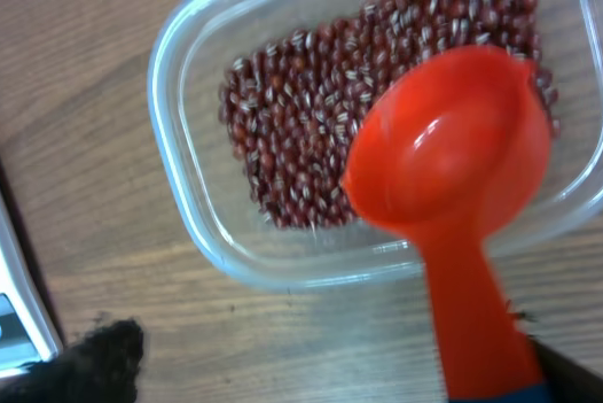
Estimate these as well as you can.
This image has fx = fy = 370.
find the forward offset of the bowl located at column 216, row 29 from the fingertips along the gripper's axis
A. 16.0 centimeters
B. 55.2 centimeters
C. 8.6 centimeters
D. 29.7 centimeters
C. 8.6 centimeters
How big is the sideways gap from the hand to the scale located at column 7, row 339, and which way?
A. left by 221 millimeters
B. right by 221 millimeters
A. left by 221 millimeters
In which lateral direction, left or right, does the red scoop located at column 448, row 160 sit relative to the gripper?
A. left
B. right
B. right
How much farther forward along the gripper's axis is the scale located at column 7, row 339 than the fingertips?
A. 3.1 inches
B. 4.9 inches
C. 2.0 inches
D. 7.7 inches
B. 4.9 inches
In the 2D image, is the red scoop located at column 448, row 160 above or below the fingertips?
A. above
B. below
A. above
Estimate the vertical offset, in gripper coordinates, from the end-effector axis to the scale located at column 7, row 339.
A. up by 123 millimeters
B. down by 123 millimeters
B. down by 123 millimeters
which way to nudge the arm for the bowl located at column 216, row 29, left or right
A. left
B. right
A. left
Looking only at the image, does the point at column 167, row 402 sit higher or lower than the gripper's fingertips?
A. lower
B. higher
A. lower
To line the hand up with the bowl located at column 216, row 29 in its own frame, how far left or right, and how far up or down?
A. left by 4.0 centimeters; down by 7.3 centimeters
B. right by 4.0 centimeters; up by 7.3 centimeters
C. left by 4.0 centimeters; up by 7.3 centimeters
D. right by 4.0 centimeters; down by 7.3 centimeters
C. left by 4.0 centimeters; up by 7.3 centimeters
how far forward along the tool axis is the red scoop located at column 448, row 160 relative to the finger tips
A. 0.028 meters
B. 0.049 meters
B. 0.049 meters
